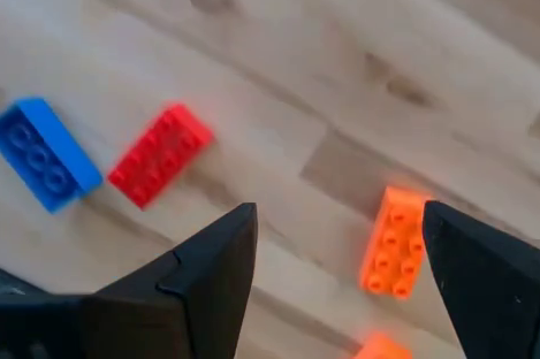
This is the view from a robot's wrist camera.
Query: Along whichever side is longest, how long is the red block at (159, 152)?
A: 4.5 inches
B: 2.6 inches
C: 1.5 inches
D: 7.9 inches
Result: B
Query: How far is it from the orange block at (396, 239) over to the blue block at (42, 152)?
A: 8.8 inches
B: 12.3 inches
Result: A
Query: How wide does the red block at (159, 152) measure?
A: 0.7 inches
B: 0.2 inches
C: 0.4 inches
D: 1.2 inches
Result: D
